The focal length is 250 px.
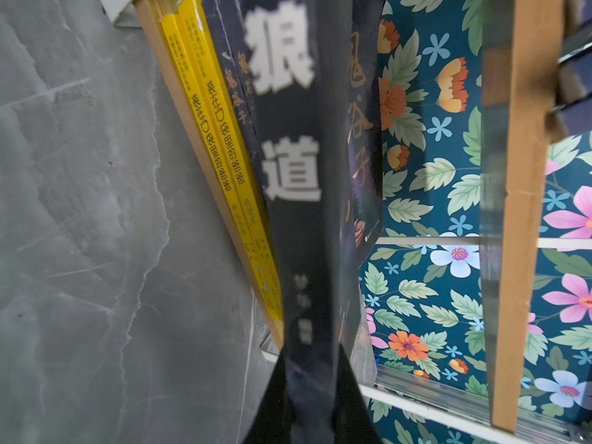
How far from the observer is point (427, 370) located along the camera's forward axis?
22.54 inches

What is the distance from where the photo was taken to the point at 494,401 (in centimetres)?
14.3

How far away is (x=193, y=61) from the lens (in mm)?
143

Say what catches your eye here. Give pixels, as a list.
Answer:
- black book (295, 192)

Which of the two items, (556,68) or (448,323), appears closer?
(556,68)

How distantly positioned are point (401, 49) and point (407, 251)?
1.014ft

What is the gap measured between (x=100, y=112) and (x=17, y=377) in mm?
134

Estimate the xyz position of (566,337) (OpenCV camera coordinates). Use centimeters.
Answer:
(44.0, 17.7, 38.6)

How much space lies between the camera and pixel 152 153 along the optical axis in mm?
178

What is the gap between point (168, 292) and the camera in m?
0.189

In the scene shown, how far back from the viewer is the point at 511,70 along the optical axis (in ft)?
0.244

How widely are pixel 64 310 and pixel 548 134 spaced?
22.8 centimetres

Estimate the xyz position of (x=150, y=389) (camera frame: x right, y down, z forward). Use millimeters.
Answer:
(-99, 107, 180)

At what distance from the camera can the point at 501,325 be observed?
11.7cm

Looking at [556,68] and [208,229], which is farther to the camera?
[208,229]

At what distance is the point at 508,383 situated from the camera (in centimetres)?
13.3

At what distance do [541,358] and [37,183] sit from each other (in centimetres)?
67.8

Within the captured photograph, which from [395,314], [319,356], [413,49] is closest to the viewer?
[319,356]
